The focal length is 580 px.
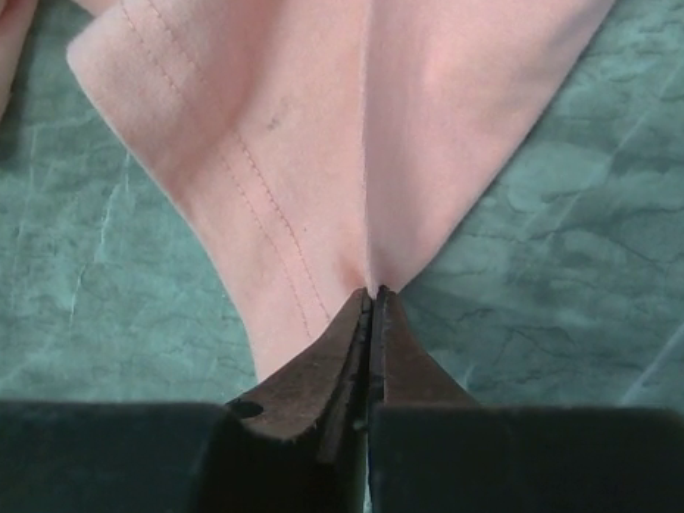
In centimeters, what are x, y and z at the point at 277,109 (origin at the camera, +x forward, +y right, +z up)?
(15.3, -1.7, 3.9)

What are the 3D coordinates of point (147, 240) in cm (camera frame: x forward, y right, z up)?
(18.1, -5.8, 0.5)

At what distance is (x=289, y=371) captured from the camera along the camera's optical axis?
95 millimetres

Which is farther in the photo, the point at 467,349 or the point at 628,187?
the point at 467,349

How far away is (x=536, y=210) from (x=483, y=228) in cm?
1.4

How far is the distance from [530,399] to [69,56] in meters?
0.14

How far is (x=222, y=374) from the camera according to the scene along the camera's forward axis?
185mm

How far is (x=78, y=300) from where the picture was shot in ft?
0.64

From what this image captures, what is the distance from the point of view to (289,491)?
5.2 centimetres

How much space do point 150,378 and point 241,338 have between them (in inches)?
1.47

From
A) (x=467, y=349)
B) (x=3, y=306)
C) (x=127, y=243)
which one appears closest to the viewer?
(x=467, y=349)

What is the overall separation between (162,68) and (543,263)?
10.5 centimetres

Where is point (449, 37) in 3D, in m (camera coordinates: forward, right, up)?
(0.131, 0.025, 0.051)

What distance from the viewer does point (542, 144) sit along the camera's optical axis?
5.46 inches

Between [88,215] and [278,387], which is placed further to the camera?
[88,215]

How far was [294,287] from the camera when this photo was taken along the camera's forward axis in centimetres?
16.5

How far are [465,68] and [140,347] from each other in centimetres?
13.3

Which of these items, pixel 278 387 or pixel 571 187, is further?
pixel 571 187

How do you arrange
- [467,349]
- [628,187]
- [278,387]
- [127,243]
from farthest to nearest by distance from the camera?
[127,243] > [467,349] > [628,187] > [278,387]

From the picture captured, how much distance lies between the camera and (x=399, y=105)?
0.14 meters

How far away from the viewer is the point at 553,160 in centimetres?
13.9

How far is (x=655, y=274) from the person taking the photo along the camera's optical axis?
138mm

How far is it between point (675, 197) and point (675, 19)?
0.135 ft
